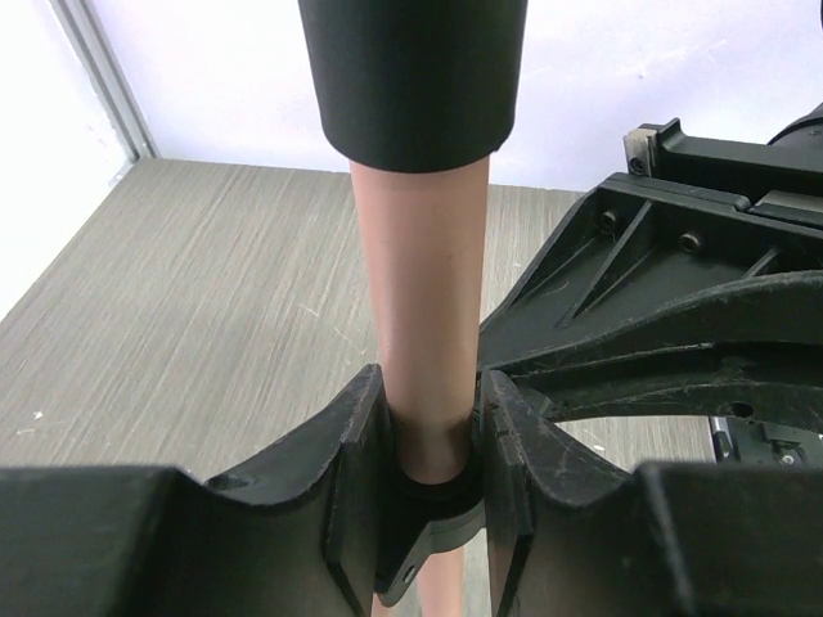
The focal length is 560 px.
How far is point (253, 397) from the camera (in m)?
0.51
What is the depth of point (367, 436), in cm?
10.5
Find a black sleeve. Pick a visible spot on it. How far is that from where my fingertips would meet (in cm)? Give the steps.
Where the fingertips would meet: at (431, 378), depth ≈ 14.9 cm
Black sleeve: at (416, 58), depth ≈ 6.5 cm
Forward = object depth - fingertip depth = 6.5 - 14.9 = -8.4 cm
Right of the fingertips ≈ 0.0 cm
Down from the fingertips ≈ -4.7 cm
Straight-line distance = sqrt(forward^2 + right^2 + down^2) = sqrt((-8.4)^2 + 0.0^2 + (-4.7)^2) = 9.6 cm
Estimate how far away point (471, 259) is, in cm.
9.1
